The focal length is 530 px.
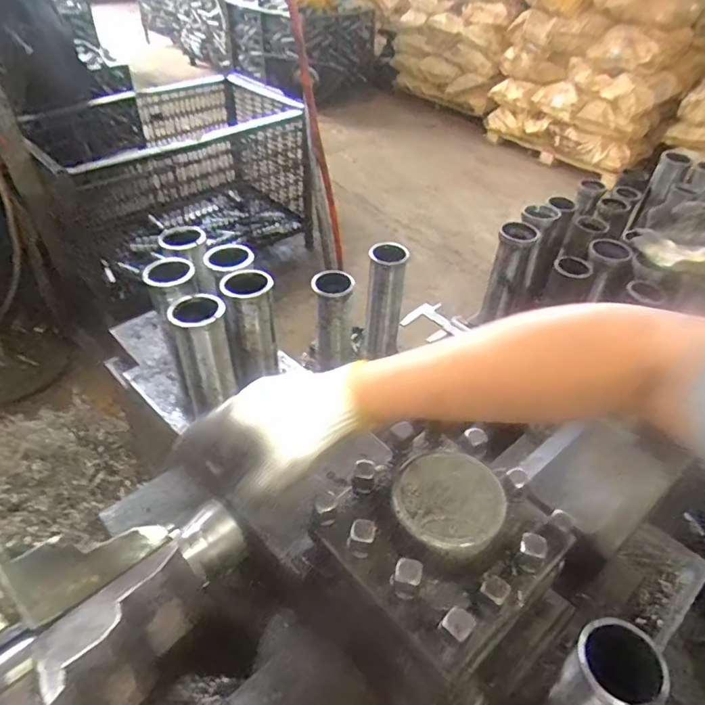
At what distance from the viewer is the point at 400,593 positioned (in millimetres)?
345

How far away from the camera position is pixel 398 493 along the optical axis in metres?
0.387

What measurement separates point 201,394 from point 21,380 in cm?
171.7

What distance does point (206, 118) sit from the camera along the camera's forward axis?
8.561 feet

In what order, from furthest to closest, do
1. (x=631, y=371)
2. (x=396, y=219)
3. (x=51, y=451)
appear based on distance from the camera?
1. (x=396, y=219)
2. (x=51, y=451)
3. (x=631, y=371)

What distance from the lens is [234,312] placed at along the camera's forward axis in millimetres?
522

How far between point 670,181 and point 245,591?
0.969 m

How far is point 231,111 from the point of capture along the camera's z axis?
255.2 cm

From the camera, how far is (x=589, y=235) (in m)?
0.813

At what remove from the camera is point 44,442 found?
1212mm

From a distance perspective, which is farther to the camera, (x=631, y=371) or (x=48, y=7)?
(x=48, y=7)

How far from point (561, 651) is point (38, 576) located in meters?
0.451

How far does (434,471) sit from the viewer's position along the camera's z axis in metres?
0.406

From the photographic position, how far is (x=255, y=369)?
22.70 inches

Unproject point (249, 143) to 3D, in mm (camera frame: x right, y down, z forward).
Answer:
(-453, -916, 2327)

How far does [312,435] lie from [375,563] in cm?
10.6

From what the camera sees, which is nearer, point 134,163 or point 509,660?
point 509,660

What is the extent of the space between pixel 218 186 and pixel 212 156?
0.410 ft

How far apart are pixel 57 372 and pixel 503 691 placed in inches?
77.71

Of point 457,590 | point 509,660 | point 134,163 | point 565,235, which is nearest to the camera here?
point 457,590

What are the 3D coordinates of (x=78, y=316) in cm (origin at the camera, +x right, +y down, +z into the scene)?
(-105.5, -13.7, 203.9)

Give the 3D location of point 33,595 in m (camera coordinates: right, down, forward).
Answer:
(-0.221, 0.168, 0.367)

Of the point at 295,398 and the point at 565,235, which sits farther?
the point at 565,235
